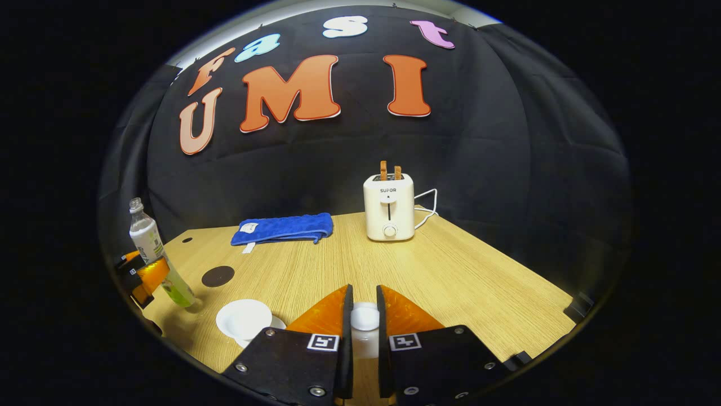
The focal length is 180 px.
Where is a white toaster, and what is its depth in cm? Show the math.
Location: (386, 193)
Edges: (364, 207), (413, 206)
Size in pixels = √((413 - 364)² + (207 - 206)²) = 49 px
Physical size ≈ 12.3 cm
Distance = focal length · physical size / size in pixels = 180 · 12.3 / 49 = 45.2 cm
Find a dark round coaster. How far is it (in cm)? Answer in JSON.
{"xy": [218, 275], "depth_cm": 31.0}
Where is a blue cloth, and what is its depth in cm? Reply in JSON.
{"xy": [299, 227], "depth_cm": 54.8}
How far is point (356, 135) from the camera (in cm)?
59.4
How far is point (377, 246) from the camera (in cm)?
44.9
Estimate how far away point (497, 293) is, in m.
0.199
